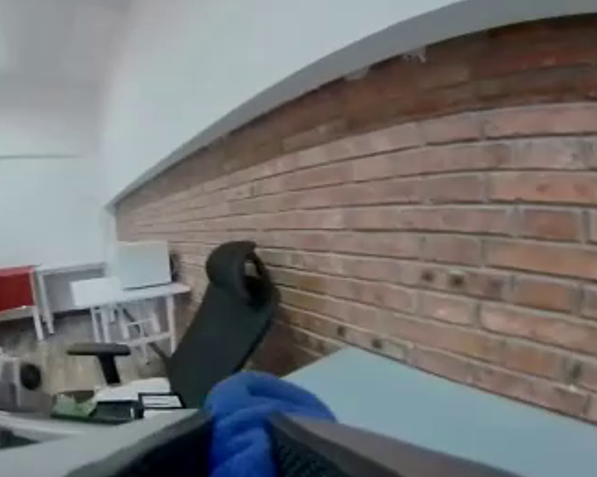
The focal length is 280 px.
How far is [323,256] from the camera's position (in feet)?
2.519

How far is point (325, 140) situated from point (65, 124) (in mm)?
3704

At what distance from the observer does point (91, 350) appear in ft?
2.476

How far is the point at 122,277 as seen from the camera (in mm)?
1306

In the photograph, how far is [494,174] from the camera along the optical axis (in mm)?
480

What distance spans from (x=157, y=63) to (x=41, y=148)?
8.764ft

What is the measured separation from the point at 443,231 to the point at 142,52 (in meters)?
1.869

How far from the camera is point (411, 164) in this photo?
1.947 feet

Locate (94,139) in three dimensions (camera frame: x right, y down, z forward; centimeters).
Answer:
(-249.1, -135.2, 291.4)

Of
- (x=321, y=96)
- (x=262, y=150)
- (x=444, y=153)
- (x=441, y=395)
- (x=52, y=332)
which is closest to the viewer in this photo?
(x=441, y=395)

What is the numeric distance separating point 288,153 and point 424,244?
0.475 m

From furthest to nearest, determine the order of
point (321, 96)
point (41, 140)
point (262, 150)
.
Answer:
point (41, 140) > point (262, 150) > point (321, 96)

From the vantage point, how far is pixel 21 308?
201.5 cm

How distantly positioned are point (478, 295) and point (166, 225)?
5.264ft

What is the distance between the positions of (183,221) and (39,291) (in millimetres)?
2356

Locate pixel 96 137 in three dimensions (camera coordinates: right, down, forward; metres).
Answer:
(-2.403, -1.338, 2.845)

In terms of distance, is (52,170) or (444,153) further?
(52,170)

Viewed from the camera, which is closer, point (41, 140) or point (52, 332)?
point (52, 332)

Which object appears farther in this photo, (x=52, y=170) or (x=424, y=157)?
(x=52, y=170)

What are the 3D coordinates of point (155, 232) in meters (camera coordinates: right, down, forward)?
(-0.977, -0.057, 1.775)

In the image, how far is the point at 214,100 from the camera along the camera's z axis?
87.0 centimetres

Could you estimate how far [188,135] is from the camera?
101.6 centimetres

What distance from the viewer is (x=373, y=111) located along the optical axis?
0.646 m
